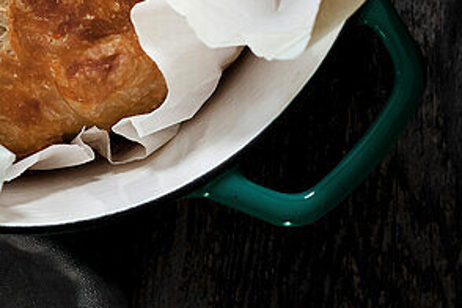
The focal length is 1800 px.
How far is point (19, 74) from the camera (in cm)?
62.0
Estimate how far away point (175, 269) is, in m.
0.711
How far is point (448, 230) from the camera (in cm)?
71.9
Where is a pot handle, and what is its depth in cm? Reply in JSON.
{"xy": [359, 151], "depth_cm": 60.9}
